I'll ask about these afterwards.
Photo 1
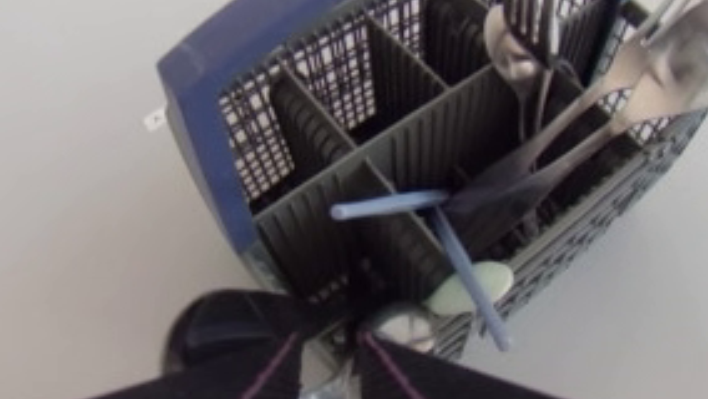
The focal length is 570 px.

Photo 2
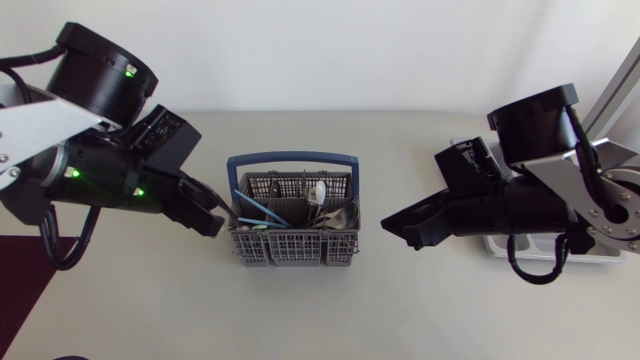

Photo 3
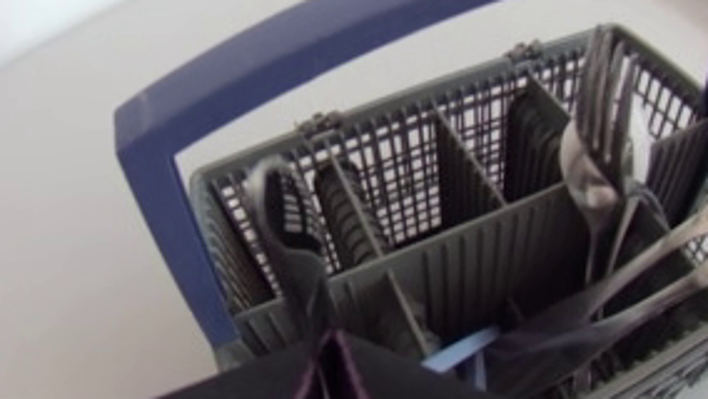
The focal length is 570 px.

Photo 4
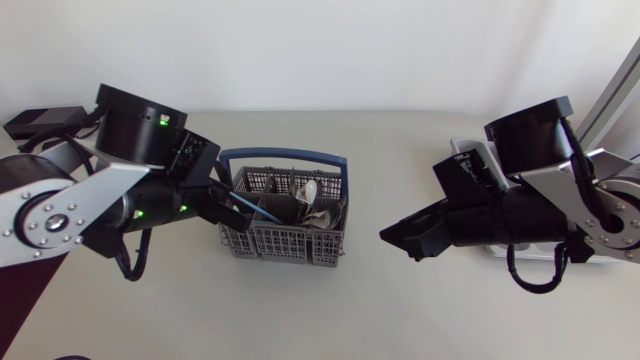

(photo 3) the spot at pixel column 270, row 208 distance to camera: 20.0 centimetres.
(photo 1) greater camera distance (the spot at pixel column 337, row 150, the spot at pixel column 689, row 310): The spot at pixel column 689, row 310.
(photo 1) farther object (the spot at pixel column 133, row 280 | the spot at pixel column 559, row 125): The spot at pixel column 133, row 280.
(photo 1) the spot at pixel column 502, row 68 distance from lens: 23.6 centimetres.
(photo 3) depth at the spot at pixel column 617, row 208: 17.8 centimetres.
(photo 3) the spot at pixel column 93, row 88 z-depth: 49.5 centimetres.
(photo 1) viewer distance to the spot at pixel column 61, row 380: 30.7 centimetres.
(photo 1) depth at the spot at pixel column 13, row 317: 32.9 centimetres.
